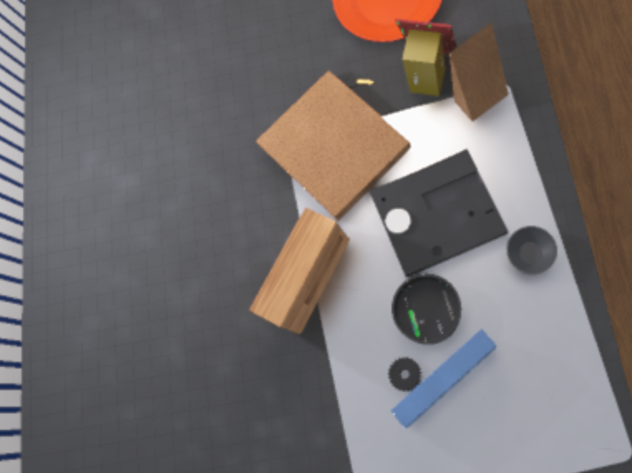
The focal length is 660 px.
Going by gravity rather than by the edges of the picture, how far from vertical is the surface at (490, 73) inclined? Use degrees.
16

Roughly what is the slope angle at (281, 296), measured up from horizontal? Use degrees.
0

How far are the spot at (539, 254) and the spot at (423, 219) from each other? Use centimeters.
19.8

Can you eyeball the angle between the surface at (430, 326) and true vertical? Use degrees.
90

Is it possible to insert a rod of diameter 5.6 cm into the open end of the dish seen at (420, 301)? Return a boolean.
true

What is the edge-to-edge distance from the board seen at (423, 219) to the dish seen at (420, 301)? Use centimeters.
0.9

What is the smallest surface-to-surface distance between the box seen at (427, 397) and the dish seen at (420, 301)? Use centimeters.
2.8

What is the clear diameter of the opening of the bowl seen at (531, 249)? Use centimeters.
7.6

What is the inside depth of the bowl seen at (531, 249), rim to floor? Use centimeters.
2.2

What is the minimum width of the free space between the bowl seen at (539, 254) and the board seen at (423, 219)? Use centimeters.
1.1

